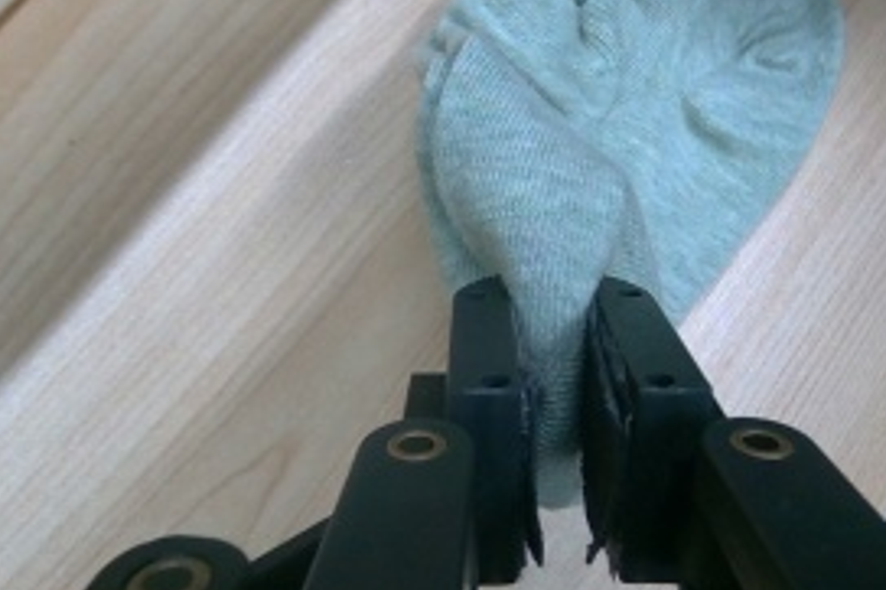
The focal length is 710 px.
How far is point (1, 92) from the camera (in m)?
0.132
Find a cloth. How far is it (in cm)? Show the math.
Position in the image: (630, 73)
Endpoints: (428, 65), (726, 265)
Size in pixels = sqrt((726 - 428)^2 + (265 - 65)^2) = 359 px
Actual size: about 7.9 cm
Depth = focal length * actual size / size in pixels = 710 * 7.9 / 359 = 15.6 cm
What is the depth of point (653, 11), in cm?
15.3
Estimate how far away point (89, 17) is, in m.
0.136
